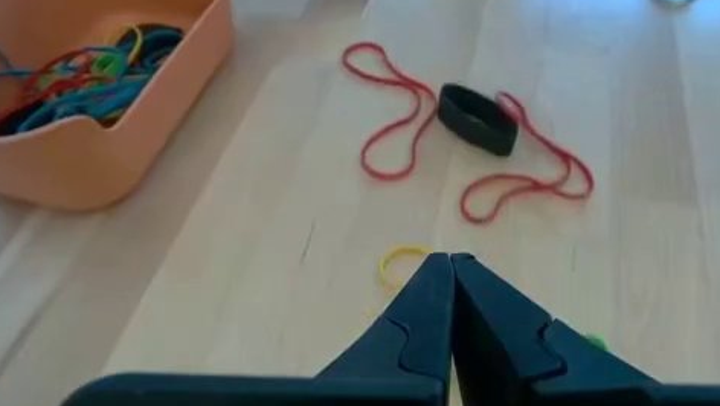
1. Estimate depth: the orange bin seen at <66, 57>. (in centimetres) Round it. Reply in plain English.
From the lens, the orange bin seen at <66, 57> is about 34 centimetres away.
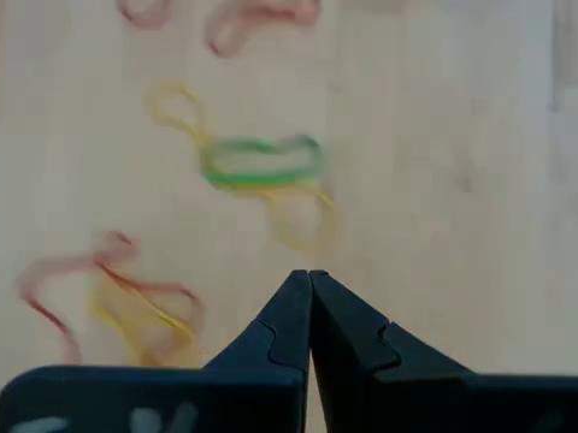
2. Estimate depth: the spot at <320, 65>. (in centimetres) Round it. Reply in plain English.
From the lens, the spot at <320, 65> is about 26 centimetres away.
